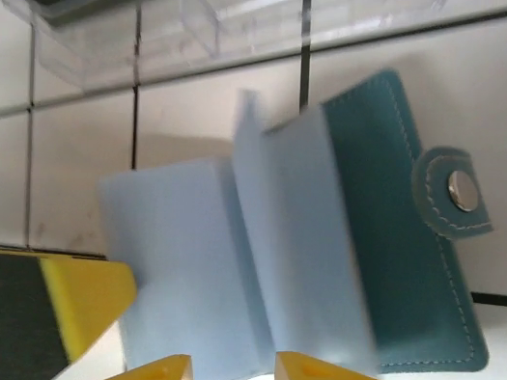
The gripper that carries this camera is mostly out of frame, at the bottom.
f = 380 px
1. What distance separates the sleeves at x=178, y=257 from the camera, in inches? Roughly is fine. Say it as you would aloud.
Seven inches.
2. Say whether the sleeves at x=178, y=257 is left of the gripper. Reply YES or NO.
YES.
